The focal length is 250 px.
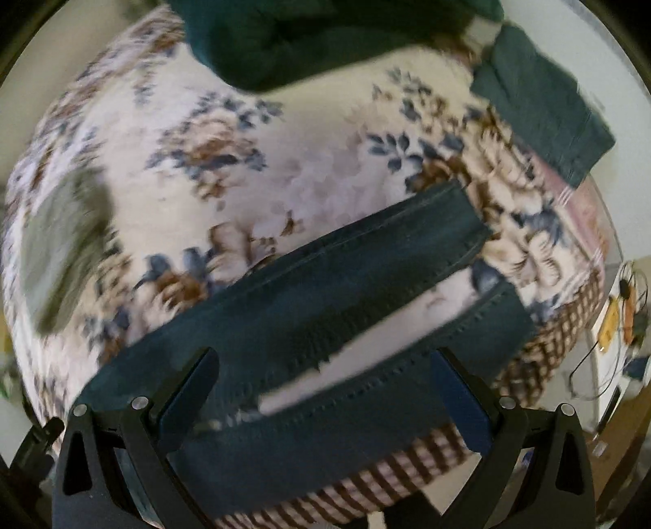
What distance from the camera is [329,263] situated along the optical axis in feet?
0.859

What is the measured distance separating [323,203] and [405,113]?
7.26 inches

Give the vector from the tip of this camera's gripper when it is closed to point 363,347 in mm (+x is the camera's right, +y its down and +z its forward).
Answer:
(40, 42, 118)

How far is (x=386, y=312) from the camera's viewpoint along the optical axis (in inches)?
9.95

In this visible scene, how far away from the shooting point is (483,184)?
27.3 centimetres

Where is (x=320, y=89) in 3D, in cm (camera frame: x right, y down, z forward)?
(-0.3, -26.1, 29.2)

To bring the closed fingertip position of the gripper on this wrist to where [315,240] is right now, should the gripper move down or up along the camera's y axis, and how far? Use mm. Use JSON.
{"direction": "up", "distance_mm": 69}

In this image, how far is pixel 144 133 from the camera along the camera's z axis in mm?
292

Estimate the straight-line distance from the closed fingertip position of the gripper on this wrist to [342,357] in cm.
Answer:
12.9

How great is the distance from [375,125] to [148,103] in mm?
414

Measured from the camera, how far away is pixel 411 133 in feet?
0.924

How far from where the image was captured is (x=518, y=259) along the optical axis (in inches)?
10.17

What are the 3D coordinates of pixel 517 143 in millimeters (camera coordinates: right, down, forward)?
(328, -216, 283)

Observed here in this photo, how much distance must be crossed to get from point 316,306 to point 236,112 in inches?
11.40

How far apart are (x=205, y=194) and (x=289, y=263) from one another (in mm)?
143

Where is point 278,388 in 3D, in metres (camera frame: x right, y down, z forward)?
(-0.046, 0.123, 0.241)

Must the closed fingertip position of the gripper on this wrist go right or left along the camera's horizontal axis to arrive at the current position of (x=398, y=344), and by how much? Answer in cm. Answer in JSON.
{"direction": "right", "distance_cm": 7.7}

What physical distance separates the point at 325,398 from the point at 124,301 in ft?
0.933

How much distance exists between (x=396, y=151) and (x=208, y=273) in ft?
0.884

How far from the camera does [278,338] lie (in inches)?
9.85

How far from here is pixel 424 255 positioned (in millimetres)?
260

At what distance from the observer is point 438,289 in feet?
0.839
